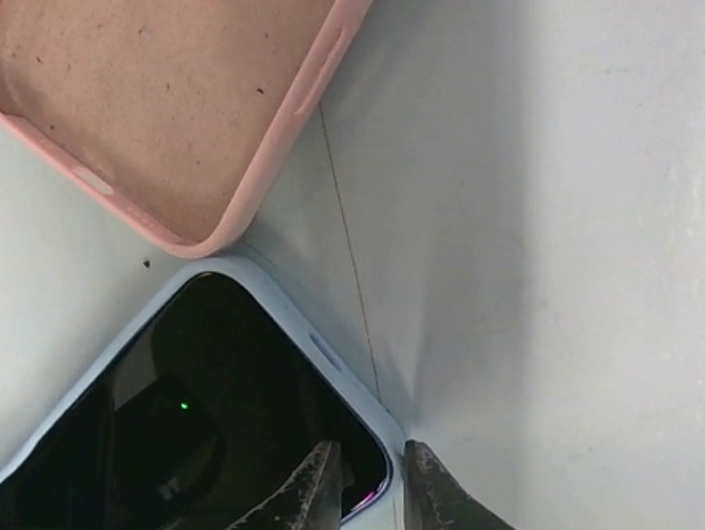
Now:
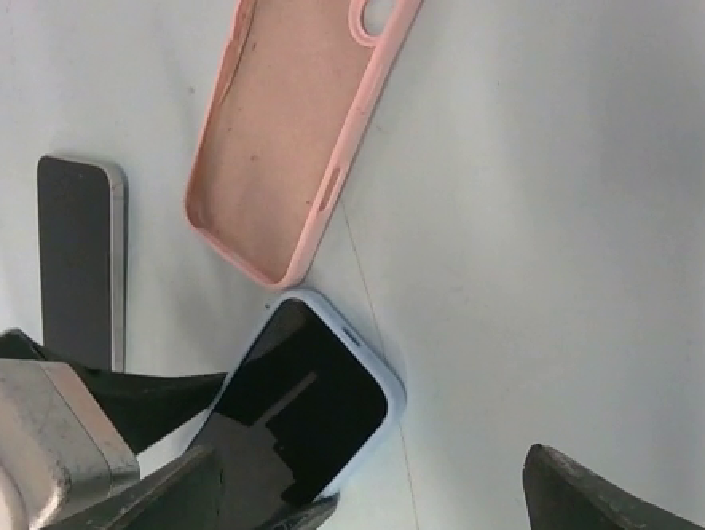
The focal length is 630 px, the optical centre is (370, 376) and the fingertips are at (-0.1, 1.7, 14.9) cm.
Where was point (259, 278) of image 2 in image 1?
[145, 228]
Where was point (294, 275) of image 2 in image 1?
[229, 232]
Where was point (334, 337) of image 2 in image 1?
[294, 349]
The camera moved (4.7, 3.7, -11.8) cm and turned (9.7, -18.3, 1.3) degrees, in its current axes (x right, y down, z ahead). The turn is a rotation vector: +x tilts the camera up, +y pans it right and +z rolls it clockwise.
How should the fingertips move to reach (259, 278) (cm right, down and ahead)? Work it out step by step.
In image 1: (145, 228)
Lens distortion: small
Corrected for the turn = (145, 228) rotated by (-9.7, 18.3, -1.3) degrees = (356, 346)
Parallax in x = 356 - 259 = 97 px
Pixels from centre = 356 - 370 = -14 px
Depth = (focal length × move right - pixels from centre × move ahead) / parallax = (630 × 4.7 - (-14) × (-11.8)) / 97 = (2961 - 165.2) / 97 = 2795.8 / 97 = 28.8 cm
Right of the camera = (x - centre x) × depth / focal length = (259 - 370) × 28.8 / 630 = -5.1 cm
Down from the camera = (y - centre y) × depth / focal length = (278 - 376) × 28.8 / 630 = -4.5 cm
From the fingertips = (right, down, depth) - fingertips = (-5.1, -4.5, 28.8) - (-0.1, 1.7, 14.9) = (-5.0, -6.2, 13.9) cm
Between the fingers? no
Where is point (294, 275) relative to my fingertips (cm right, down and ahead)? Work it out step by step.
In image 1: (229, 232)
Lens distortion: small
Corrected for the turn = (229, 232) rotated by (-9.7, 18.3, -1.3) degrees = (432, 344)
Parallax in x = 432 - 294 = 138 px
Pixels from centre = 432 - 370 = 62 px
Depth = (focal length × move right - pixels from centre × move ahead) / parallax = (630 × 4.7 - 62 × (-11.8)) / 138 = (2961 - (-731.6)) / 138 = 3692.6 / 138 = 26.8 cm
Right of the camera = (x - centre x) × depth / focal length = (294 - 370) × 26.8 / 630 = -3.2 cm
Down from the camera = (y - centre y) × depth / focal length = (275 - 376) × 26.8 / 630 = -4.3 cm
From the fingertips = (right, down, depth) - fingertips = (-3.2, -4.3, 26.8) - (-0.1, 1.7, 14.9) = (-3.1, -6.0, 11.9) cm
Between the fingers? no
